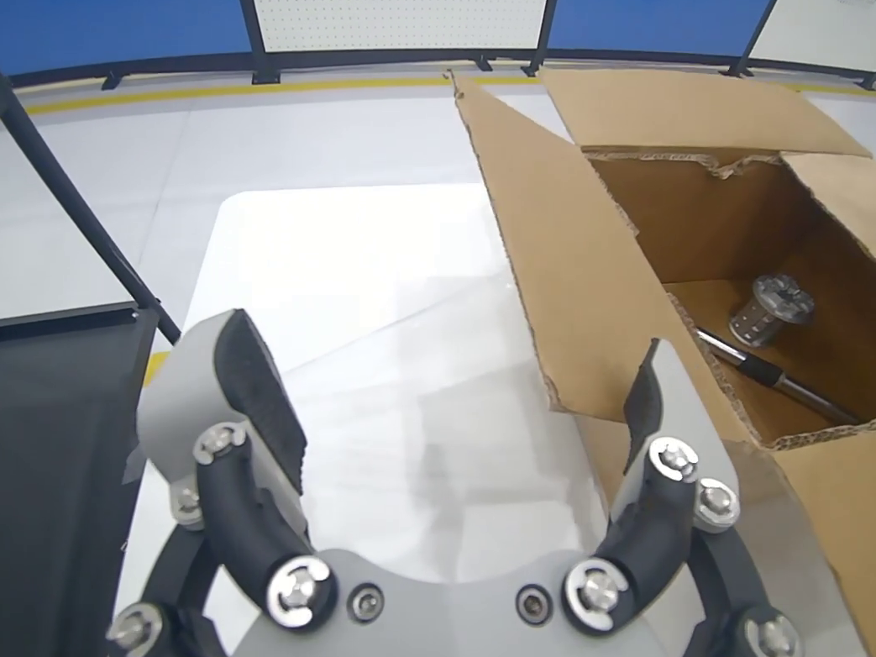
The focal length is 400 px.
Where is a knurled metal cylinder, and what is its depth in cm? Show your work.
Pixel: (778, 302)
Opposite edges: (740, 340), (798, 284)
Size in the image = √((798 - 740)² + (340 - 284)²) = 81 px
Physical size ≈ 7.1 cm
Depth = focal length · physical size / size in the image = 400 · 7.1 / 81 = 35.1 cm
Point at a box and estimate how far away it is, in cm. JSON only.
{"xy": [688, 187], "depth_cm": 33.7}
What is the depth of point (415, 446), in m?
0.32
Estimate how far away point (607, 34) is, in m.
2.21
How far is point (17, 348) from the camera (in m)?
0.56
